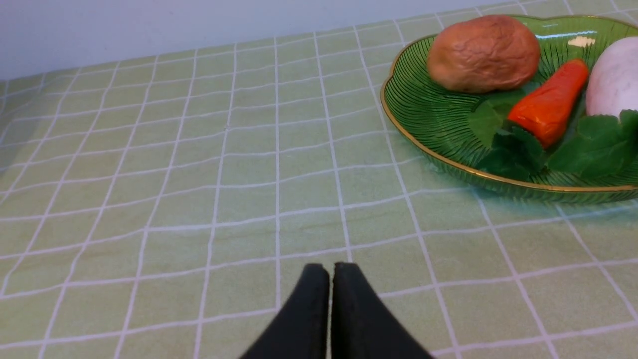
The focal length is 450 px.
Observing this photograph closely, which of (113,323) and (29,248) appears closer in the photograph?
(113,323)

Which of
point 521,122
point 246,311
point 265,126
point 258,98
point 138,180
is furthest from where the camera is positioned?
point 258,98

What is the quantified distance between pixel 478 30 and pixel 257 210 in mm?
230

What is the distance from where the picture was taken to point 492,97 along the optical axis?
40.5 cm

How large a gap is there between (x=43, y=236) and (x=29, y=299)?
2.38 inches

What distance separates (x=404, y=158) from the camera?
0.365 m

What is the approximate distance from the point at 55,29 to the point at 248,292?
454 mm

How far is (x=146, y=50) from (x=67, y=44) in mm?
93

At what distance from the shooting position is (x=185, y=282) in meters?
0.295

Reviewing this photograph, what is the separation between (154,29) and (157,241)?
335 mm

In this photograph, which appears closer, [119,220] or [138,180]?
[119,220]

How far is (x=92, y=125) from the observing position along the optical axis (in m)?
0.460

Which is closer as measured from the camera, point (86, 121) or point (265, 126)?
point (265, 126)

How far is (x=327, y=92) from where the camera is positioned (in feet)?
1.499

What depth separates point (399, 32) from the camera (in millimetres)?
540

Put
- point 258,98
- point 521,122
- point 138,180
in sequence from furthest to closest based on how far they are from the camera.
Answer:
1. point 258,98
2. point 138,180
3. point 521,122

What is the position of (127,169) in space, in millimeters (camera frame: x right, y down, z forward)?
(-170, -13, 397)

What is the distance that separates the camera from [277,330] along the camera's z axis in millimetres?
83

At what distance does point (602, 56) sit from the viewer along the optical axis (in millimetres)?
364

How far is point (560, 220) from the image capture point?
299 mm

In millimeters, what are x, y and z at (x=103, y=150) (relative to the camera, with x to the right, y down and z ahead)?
(-204, -33, 424)

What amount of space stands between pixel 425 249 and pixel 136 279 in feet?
0.633

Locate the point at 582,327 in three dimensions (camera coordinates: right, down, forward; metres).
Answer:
(0.140, 0.076, 0.242)
